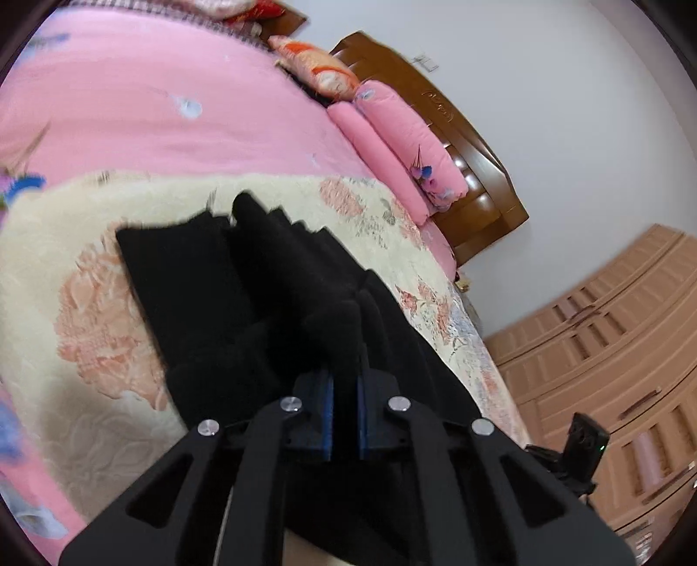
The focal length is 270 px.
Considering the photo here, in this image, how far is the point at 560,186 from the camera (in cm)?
126.7

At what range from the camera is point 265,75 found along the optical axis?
74.2 centimetres

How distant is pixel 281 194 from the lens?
0.23 m

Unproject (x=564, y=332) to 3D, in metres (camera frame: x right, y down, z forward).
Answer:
(1.256, 0.265, 1.177)

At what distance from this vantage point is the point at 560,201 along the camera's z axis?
1.30 metres

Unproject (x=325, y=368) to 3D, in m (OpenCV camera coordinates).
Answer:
(-0.009, 0.032, 0.102)

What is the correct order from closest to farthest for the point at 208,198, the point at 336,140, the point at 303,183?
the point at 208,198 < the point at 303,183 < the point at 336,140

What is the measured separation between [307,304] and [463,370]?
331 millimetres

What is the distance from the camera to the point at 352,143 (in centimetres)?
100.7

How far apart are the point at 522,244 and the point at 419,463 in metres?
1.88

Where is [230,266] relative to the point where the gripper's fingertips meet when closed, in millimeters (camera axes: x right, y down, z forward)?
(-66, -47, 12)

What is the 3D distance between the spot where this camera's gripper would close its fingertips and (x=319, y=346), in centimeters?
3.1

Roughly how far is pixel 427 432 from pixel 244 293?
0.376 feet

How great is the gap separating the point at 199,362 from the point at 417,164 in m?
1.07

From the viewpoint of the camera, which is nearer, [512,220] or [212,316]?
[212,316]

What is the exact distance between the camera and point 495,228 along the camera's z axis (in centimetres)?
146.4

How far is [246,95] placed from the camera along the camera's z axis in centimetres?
52.8

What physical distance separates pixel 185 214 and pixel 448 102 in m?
1.80

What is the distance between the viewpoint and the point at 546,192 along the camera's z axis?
1.33 m

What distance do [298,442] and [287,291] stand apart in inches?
2.84

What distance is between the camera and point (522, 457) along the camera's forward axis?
0.05m

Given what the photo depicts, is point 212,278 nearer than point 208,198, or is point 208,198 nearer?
point 212,278

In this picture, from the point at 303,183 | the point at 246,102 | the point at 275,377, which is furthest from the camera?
the point at 246,102

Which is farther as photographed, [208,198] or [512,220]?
[512,220]

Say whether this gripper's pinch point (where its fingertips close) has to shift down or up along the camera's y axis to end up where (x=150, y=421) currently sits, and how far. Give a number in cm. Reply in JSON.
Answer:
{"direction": "down", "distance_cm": 1.9}

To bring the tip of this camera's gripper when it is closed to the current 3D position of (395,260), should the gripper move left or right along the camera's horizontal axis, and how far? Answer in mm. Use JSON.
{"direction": "right", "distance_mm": 66}

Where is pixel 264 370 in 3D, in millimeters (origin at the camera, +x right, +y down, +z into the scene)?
(-38, 37, 113)
